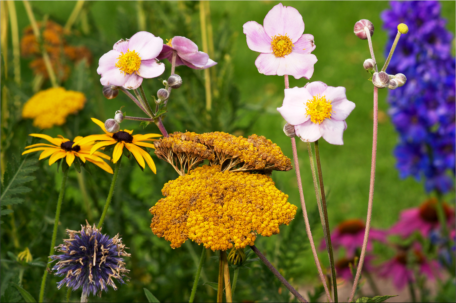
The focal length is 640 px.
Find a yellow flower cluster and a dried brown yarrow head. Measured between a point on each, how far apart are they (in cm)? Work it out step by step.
Yellow flower cluster: pixel (220, 208), depth ≈ 40.3 cm
Dried brown yarrow head: pixel (222, 152), depth ≈ 41.6 cm
Offset across the image ≈ 3.6 cm
Depth offset = 41.6 - 40.3 = 1.3 cm
Total distance = √(offset across the image² + depth offset²) = √(3.6² + 1.3²) = 3.8 cm
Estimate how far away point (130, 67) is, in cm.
41.4
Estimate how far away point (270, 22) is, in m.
0.423
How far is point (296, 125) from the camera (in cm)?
39.2
